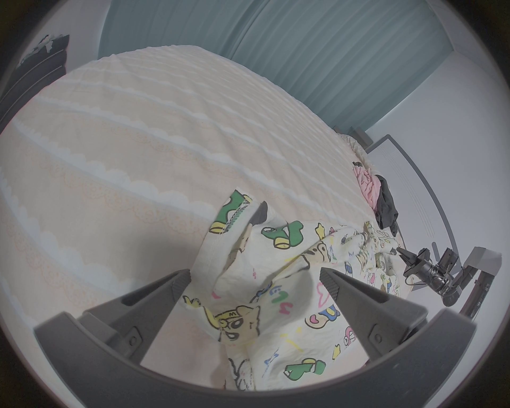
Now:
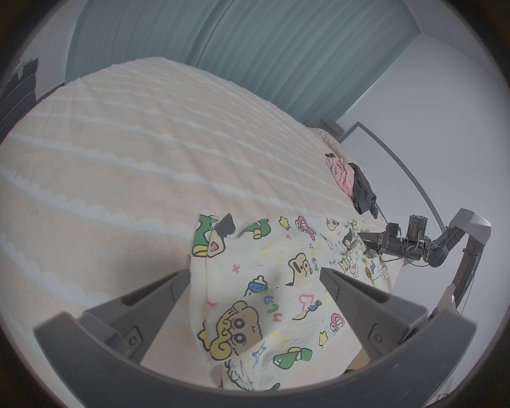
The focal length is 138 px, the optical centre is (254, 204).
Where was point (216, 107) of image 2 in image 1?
[250, 98]
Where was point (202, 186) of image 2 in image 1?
[233, 169]
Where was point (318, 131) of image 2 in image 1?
[347, 138]
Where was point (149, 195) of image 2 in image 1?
[177, 168]
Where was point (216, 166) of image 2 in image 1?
[248, 152]
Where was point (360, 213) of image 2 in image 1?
[381, 228]
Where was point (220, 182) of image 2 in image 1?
[252, 168]
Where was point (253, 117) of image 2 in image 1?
[286, 113]
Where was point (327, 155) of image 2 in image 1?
[354, 163]
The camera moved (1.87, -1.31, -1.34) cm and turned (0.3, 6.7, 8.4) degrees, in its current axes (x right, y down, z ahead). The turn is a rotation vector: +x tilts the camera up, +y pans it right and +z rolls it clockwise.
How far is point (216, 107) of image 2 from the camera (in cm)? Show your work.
Same point in image 1: (250, 98)
Lens distortion: too large to triangulate
Depth ~ 36.0 cm
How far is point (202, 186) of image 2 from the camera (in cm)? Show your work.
Same point in image 1: (233, 169)
Lens distortion: small
With the camera's turn undone = (233, 169) rotated by (-0.3, -6.7, -8.4) degrees = (211, 174)
Shift in y = 174 - 186 = -12 px
Pixels from centre = 174 - 204 = -30 px
Depth = (focal length * move down - pixels from centre * move ahead) / shift = (138 * (-1.31) - (-30) * (-1.34)) / (-12) = (-180.78 - 40.2) / (-12) = -220.98 / (-12) = 18.4 cm
